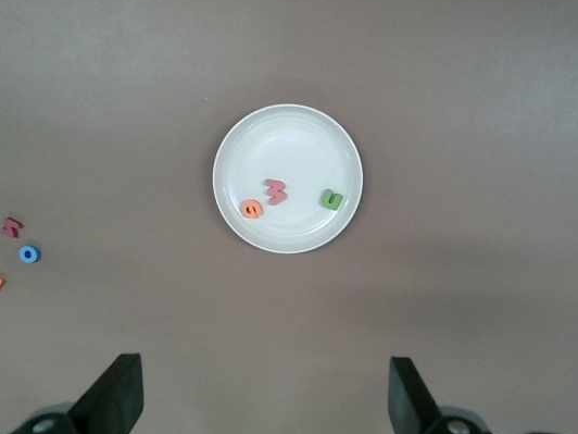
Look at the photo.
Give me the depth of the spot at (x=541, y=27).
around 53.3 centimeters
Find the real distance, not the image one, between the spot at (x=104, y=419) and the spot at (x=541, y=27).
around 63.9 centimeters
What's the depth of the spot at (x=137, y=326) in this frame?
around 63.2 centimeters
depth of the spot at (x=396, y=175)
around 57.7 centimeters
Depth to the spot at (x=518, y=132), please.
around 56.1 centimeters
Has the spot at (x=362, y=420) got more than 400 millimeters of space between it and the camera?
yes
